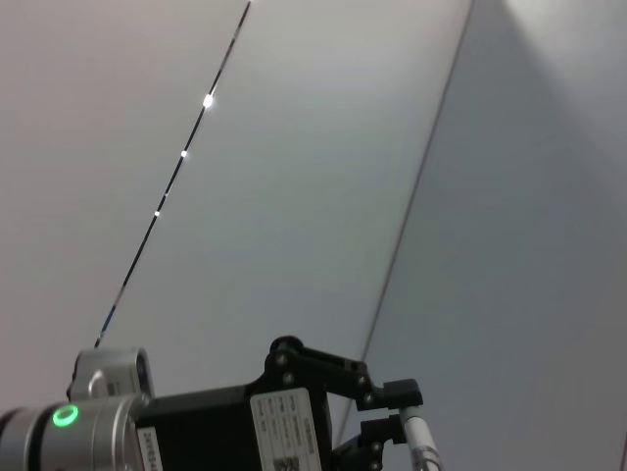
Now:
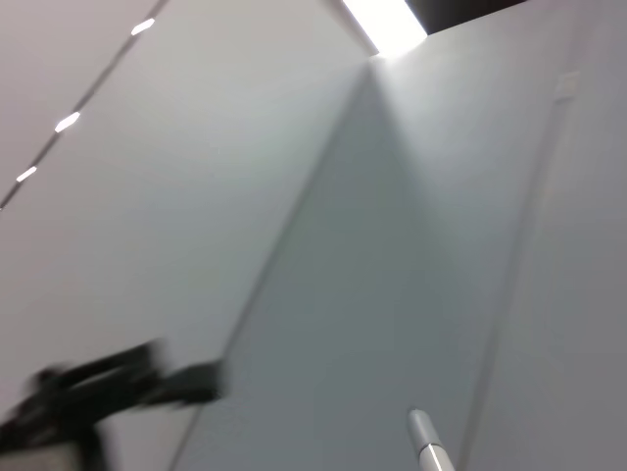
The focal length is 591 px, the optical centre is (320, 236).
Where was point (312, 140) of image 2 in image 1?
[453, 50]
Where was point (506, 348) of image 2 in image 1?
out of view
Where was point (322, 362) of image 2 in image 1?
[488, 268]
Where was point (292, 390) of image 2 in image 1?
[460, 296]
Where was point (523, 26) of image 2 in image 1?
out of view
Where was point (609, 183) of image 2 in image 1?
out of view
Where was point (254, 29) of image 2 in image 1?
out of view
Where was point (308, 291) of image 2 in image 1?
[465, 203]
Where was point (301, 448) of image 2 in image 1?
[476, 348]
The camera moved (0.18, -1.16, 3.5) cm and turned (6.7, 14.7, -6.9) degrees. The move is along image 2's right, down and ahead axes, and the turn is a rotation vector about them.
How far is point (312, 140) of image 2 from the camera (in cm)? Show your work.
Match in image 1: (453, 50)
Lens distortion: small
Without the rotation = (453, 50) rotated by (-6.7, -14.7, 6.9) degrees = (314, 135)
Shift in y = 135 - 140 = -5 px, too small to triangulate
Depth by eye ~ 102.5 cm
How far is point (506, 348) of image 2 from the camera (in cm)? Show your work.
Match in image 1: out of view, so can't triangulate
Depth by eye ~ 56.6 cm
